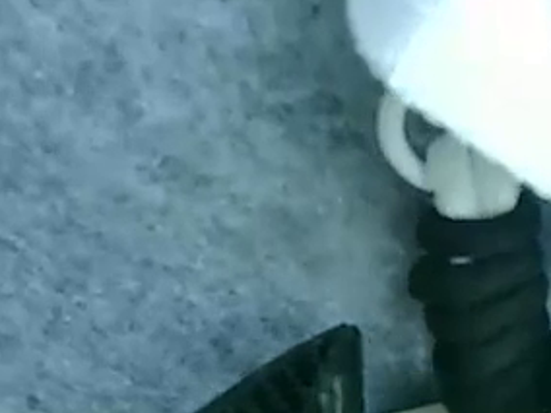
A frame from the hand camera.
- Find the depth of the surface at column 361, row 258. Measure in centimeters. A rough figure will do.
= 13
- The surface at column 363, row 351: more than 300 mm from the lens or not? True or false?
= false
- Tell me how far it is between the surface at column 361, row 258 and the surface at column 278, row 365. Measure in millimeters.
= 22
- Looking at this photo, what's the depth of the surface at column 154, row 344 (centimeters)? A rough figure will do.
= 14
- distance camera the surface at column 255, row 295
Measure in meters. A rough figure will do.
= 0.13
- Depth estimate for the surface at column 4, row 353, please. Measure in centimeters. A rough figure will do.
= 15
